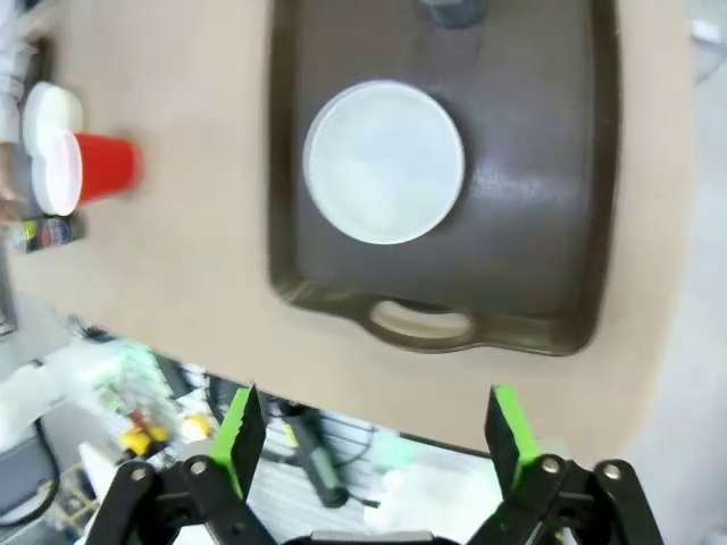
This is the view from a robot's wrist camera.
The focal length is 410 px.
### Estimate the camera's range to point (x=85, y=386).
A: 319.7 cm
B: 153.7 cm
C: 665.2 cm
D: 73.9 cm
D

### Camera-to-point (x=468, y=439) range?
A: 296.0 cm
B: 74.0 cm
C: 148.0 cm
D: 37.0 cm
D

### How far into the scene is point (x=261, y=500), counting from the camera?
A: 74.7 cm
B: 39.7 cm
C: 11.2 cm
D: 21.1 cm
A

